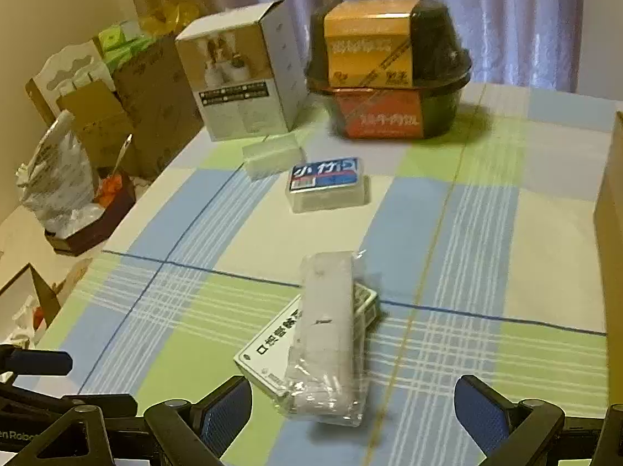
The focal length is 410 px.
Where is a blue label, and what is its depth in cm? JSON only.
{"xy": [342, 171], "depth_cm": 43.7}
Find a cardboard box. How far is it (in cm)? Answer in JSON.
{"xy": [240, 61], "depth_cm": 48.2}
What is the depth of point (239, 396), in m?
0.119
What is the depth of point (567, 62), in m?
1.162
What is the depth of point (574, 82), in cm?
121.2
